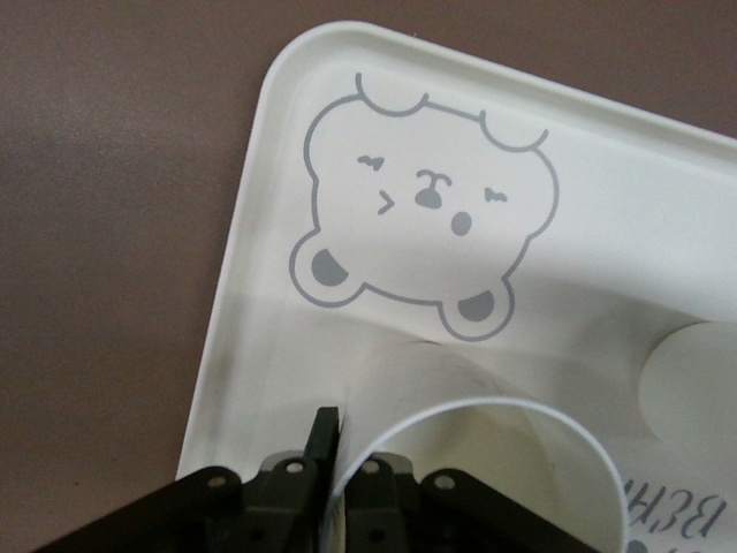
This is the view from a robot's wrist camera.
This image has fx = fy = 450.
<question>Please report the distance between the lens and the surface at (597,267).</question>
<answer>18.6 cm</answer>
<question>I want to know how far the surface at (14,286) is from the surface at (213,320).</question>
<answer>8.3 cm</answer>
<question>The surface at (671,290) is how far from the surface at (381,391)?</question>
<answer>13.7 cm</answer>
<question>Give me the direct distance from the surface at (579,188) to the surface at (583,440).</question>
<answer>10.0 cm</answer>
